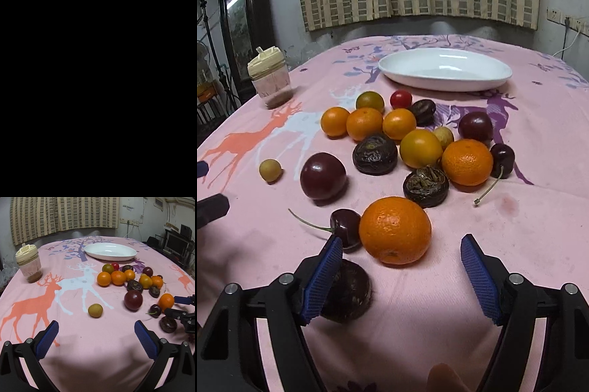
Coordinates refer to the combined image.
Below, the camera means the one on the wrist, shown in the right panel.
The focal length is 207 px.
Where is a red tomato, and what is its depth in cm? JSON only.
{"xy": [400, 99], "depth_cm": 26.1}
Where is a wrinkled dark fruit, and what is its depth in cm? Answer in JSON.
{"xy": [347, 295], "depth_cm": 10.3}
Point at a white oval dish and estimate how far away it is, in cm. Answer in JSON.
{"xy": [444, 70], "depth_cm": 37.2}
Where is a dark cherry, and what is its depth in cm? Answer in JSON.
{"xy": [345, 227], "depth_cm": 13.5}
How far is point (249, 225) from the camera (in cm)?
16.2
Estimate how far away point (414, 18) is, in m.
0.914
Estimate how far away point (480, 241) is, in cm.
13.8
